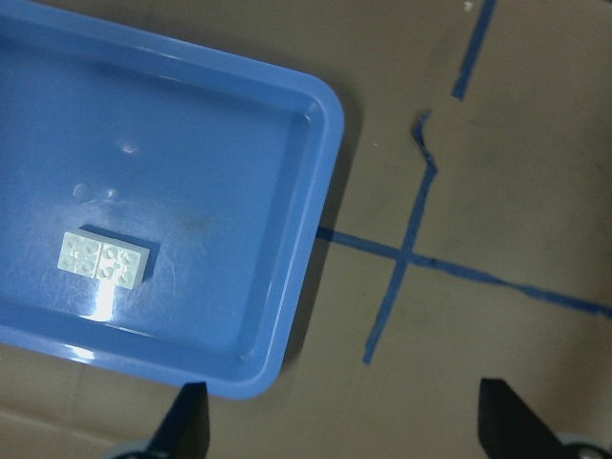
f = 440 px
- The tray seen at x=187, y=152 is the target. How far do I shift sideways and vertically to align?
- Left by 11.2 cm, up by 9.8 cm
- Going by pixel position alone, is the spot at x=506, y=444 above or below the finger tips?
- Below
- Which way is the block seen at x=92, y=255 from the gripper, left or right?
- Left
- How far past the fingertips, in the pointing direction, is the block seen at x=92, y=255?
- About 20.6 cm
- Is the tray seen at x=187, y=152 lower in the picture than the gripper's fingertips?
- No
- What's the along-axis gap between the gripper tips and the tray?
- About 21.9 cm
